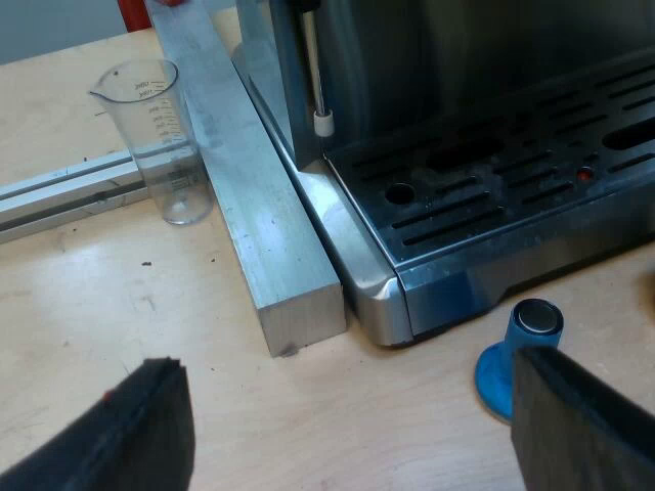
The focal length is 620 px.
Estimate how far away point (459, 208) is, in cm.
38.0
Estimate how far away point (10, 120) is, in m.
0.580
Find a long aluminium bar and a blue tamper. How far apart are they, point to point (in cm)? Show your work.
Long aluminium bar: at (256, 205), depth ≈ 40.5 cm
Blue tamper: at (496, 377), depth ≈ 34.7 cm
Difference across the image ≈ 17.4 cm
Depth difference = 40.5 - 34.7 = 5.8 cm
Total distance = sqrt(difference across the image^2 + depth difference^2) = sqrt(17.4^2 + 5.8^2) = 18.3 cm
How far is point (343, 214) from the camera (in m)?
0.388
